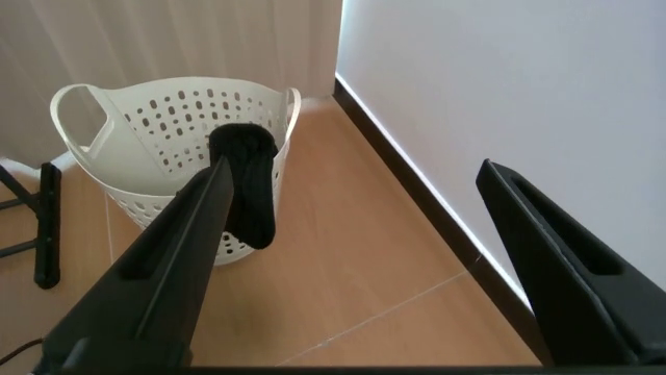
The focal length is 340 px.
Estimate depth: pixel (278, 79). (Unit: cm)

roughly 110.0 centimeters

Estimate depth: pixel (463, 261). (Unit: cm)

roughly 85.2 centimeters

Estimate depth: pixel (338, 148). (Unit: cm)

roughly 111.0 centimeters

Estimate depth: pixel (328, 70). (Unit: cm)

roughly 115.2 centimeters

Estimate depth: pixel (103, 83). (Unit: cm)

roughly 87.5 centimeters

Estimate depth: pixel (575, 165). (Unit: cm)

roughly 54.5 centimeters

